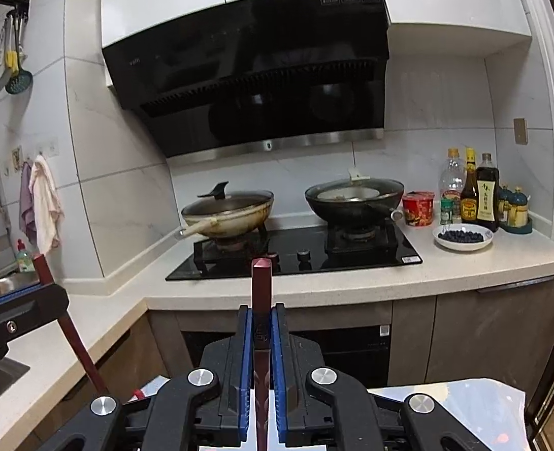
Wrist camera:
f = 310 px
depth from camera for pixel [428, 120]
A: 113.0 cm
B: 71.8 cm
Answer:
A
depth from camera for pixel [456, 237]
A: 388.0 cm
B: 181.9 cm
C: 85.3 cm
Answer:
C
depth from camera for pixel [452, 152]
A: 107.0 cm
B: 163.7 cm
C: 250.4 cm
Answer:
A
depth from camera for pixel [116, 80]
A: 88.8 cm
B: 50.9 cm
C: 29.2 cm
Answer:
A
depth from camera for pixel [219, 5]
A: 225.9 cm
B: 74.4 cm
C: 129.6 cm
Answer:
B
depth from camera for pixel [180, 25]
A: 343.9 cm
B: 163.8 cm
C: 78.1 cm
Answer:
C
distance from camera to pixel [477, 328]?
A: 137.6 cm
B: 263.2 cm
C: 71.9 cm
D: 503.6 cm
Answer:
C
